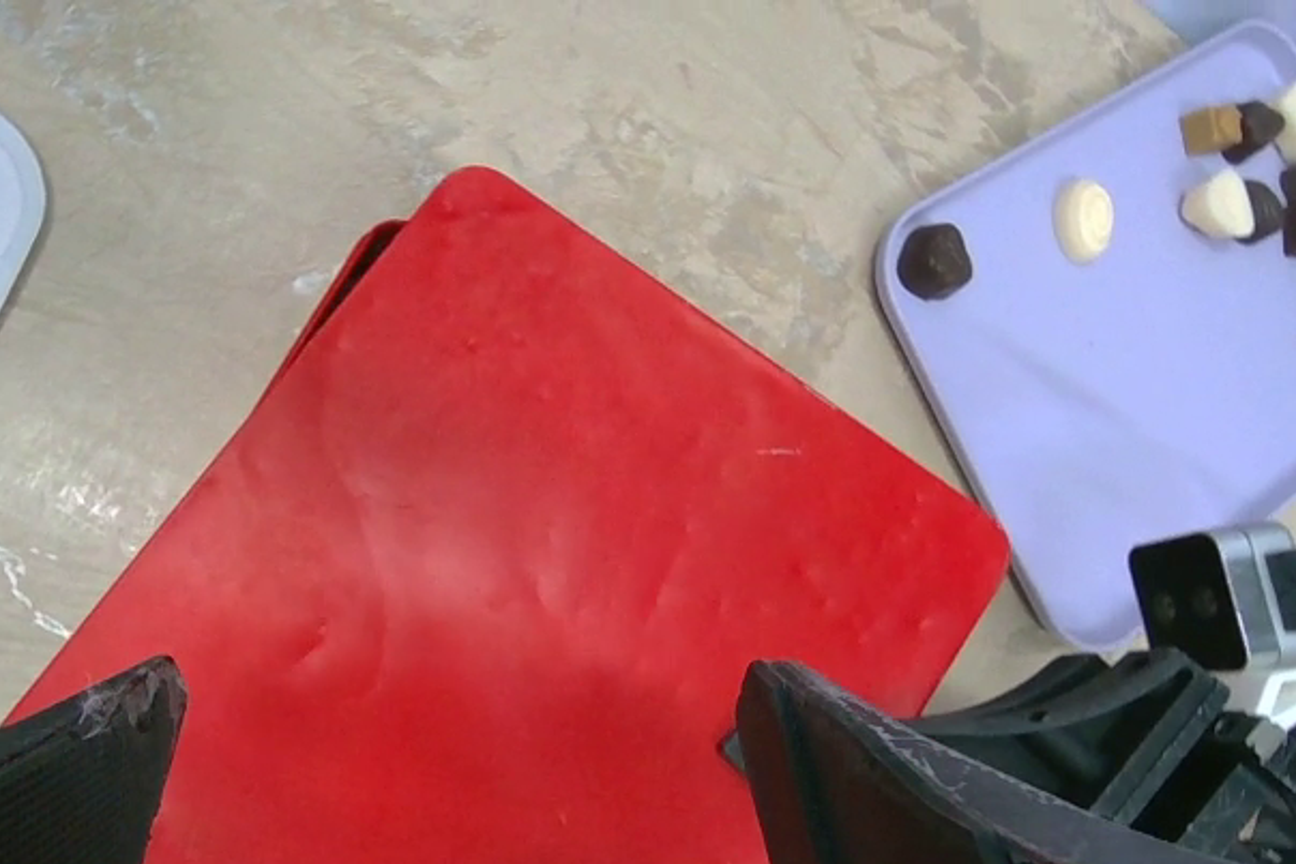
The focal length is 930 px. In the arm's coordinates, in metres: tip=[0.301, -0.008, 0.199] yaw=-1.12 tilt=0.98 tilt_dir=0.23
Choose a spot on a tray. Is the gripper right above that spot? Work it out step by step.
Tray: pixel (1149, 408)
Spot straight below the gripper: (388, 660)
Error right in the picture ≈ 0.382 m
Error up in the picture ≈ 0.114 m
Picture right, in the arm's axes = (cos(yaw), sin(yaw)) = (cos(-1.12), sin(-1.12)) = (0.436, -0.900)
Picture up, in the arm's axes = (-sin(yaw), cos(yaw)) = (0.900, 0.436)
Move = error right × picture right + error up × picture up = 0.382 × (0.436, -0.900) + 0.114 × (0.900, 0.436) = (0.269, -0.294) m
Target = tip + move = (0.301, -0.008) + (0.269, -0.294) = (0.570, -0.302) m
Length of the move = √(0.269² + (-0.294)²) = 0.398 m
Lined up (within 0.02 m)? 0.398 ≥ 0.02, so no
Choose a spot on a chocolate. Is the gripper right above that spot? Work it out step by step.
Chocolate: pixel (934, 256)
Spot straight below the gripper: (388, 660)
Error right in the picture ≈ 0.244 m
Error up in the picture ≈ 0.166 m
Picture right, in the arm's axes = (cos(yaw), sin(yaw)) = (cos(-1.12), sin(-1.12)) = (0.436, -0.900)
Picture up, in the arm's axes = (-sin(yaw), cos(yaw)) = (0.900, 0.436)
Move = error right × picture right + error up × picture up = 0.244 × (0.436, -0.900) + 0.166 × (0.900, 0.436) = (0.256, -0.147) m
Target = tip + move = (0.301, -0.008) + (0.256, -0.147) = (0.557, -0.155) m
Length of the move = √(0.256² + (-0.147)²) = 0.295 m
Lined up (within 0.02 m)? 0.295 ≥ 0.02, so no
